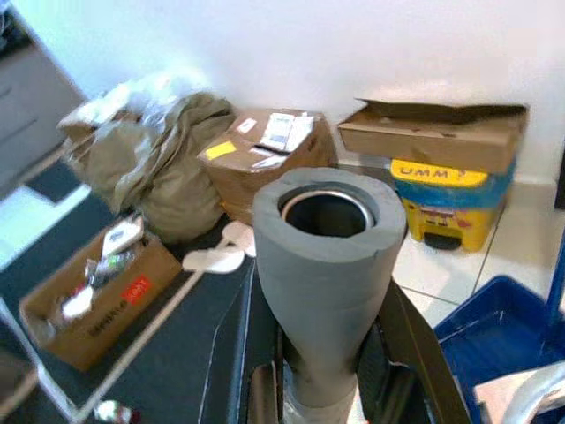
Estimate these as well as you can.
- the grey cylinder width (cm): 2.3
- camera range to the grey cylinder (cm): 7.4
